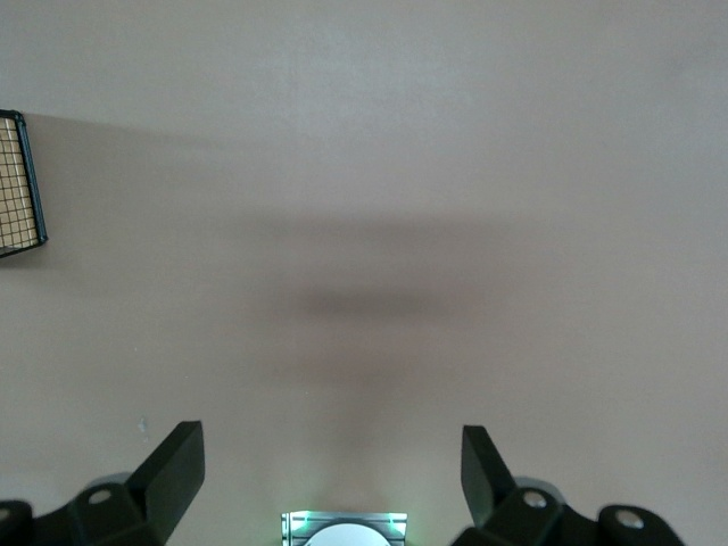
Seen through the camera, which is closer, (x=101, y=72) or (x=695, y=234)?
(x=101, y=72)

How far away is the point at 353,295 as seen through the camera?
1.895 feet

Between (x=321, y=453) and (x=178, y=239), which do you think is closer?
(x=178, y=239)

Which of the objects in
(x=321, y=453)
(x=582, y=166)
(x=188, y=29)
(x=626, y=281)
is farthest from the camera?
(x=321, y=453)

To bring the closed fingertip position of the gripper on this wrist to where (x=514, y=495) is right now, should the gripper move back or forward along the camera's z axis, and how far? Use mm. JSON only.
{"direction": "back", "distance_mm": 57}

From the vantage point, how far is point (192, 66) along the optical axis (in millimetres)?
498

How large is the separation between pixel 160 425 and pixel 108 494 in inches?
23.69

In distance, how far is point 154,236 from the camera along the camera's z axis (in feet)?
1.819

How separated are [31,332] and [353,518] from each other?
0.538 metres

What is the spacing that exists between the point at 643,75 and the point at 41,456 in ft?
3.140

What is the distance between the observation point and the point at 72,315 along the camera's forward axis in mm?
585

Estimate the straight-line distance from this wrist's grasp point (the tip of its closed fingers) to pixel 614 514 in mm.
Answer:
94

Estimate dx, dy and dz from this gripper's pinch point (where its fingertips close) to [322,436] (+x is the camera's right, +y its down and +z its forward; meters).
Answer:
(-0.054, 0.175, 0.476)

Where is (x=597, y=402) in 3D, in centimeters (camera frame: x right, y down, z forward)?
(33.1, 18.3, 62.7)

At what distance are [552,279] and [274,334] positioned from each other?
374 mm

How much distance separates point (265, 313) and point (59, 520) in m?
0.484

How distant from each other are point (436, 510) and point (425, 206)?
472 millimetres

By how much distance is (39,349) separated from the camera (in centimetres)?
59.9

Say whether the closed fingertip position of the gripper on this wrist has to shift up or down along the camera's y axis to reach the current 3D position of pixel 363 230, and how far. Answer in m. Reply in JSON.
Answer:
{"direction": "up", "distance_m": 0.115}

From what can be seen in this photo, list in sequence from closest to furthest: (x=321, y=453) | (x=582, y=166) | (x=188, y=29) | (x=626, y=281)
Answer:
(x=188, y=29), (x=582, y=166), (x=626, y=281), (x=321, y=453)

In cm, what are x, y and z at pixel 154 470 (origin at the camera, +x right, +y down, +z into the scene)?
(-5.8, 5.3, 11.8)

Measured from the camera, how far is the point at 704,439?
2.122 ft

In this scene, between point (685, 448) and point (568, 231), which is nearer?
point (568, 231)

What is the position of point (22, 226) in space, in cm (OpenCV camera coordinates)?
(-41.5, -5.8, 52.4)

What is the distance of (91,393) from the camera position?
61.9 cm

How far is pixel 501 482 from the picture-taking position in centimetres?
11.5

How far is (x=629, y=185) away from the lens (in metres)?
0.539
